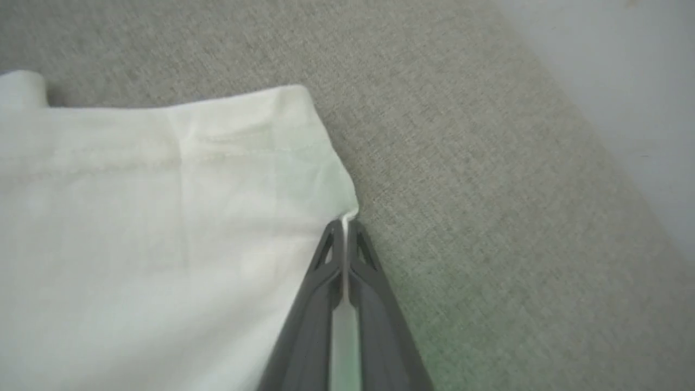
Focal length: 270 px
I'm checking: the spot at x=361, y=36 further than 20 centimeters from the camera?
=> Nope
Distance from the spot at x=368, y=123 to the spot at x=171, y=19? Use a full sentence.
=> The spot at x=368, y=123 lies at a distance from the spot at x=171, y=19 of about 9.1 centimeters.
what's the real distance the spot at x=202, y=35 to the spot at x=361, y=36
Use a full sentence.
=> The spot at x=202, y=35 and the spot at x=361, y=36 sit about 6.9 centimeters from each other.
Estimate the distance from the camera to the spot at x=171, y=19. Use a full sentence.
=> From where the picture was taken, the spot at x=171, y=19 is about 10.5 centimeters away.
What distance is there between the spot at x=307, y=157 and the spot at x=386, y=58? Use a full sentence.
=> The distance from the spot at x=307, y=157 to the spot at x=386, y=58 is 6.5 centimeters.
please estimate depth for the spot at x=386, y=58
Use a full sentence.
=> The z-distance from the camera to the spot at x=386, y=58 is 12.6 centimeters.
